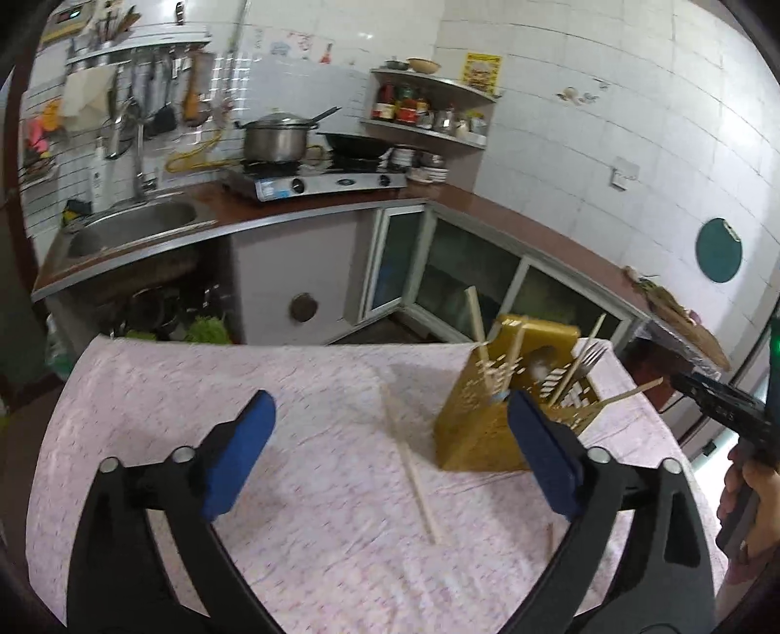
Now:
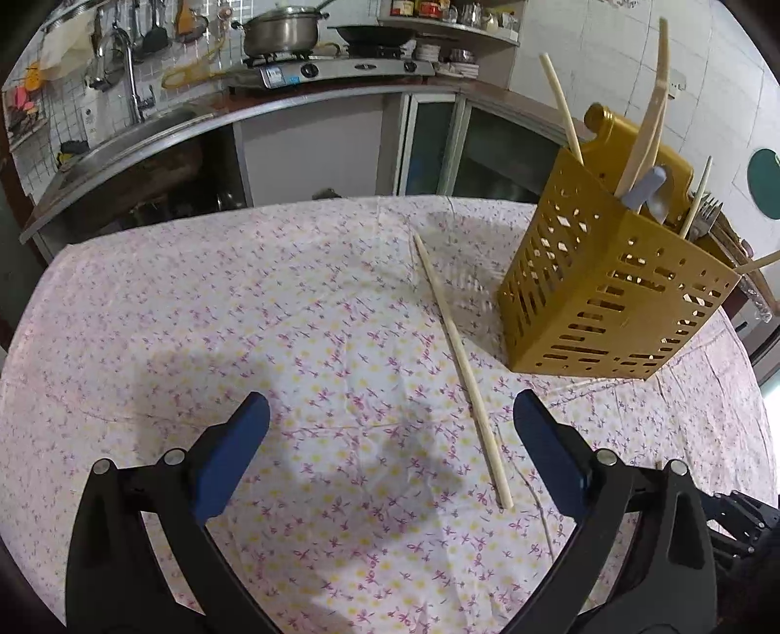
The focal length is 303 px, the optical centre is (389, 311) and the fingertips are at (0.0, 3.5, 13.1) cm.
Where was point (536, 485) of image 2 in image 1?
[455, 532]
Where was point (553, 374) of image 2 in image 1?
[468, 470]
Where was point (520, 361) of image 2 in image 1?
[444, 466]
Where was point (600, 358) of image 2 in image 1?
[496, 463]
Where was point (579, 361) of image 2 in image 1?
[482, 465]
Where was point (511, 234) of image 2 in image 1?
[449, 376]
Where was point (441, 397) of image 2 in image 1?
[397, 486]
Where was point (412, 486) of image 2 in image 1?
[383, 531]
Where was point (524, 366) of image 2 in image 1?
[449, 467]
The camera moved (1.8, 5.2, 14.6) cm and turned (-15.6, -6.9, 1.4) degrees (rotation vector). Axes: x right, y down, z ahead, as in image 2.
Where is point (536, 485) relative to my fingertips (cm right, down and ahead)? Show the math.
In image 1: (455, 532)
Lens distortion: too large to triangulate
Estimated depth ≈ 13.8 cm
Right of the camera ≈ 8.5 cm
Down from the camera ≈ 10.1 cm
From the fingertips = (right, down, depth) - fingertips = (8.5, 10.1, 13.8) - (0.0, 3.5, 13.1) = (8.5, 6.6, 0.7) cm
Between the fingers? no
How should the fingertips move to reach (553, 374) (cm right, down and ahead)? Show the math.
In image 1: (468, 470)
Lens distortion: too large to triangulate
Estimated depth ≈ 18.6 cm
Right of the camera ≈ 11.4 cm
Down from the camera ≈ 4.4 cm
From the fingertips = (right, down, depth) - fingertips = (11.4, 4.4, 18.6) - (0.0, 3.5, 13.1) = (11.4, 0.9, 5.5) cm
Between the fingers? no
